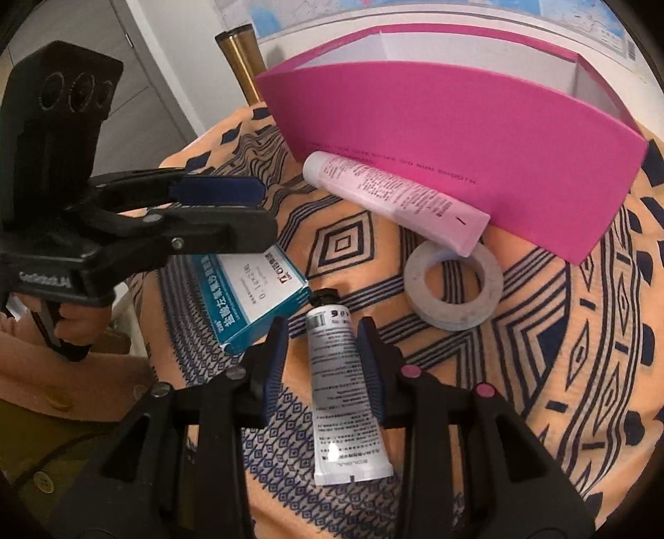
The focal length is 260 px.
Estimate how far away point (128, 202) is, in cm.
11.8
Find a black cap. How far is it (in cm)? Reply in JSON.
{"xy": [326, 296], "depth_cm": 13.9}
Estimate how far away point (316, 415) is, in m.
0.105
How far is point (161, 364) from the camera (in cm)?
15.7
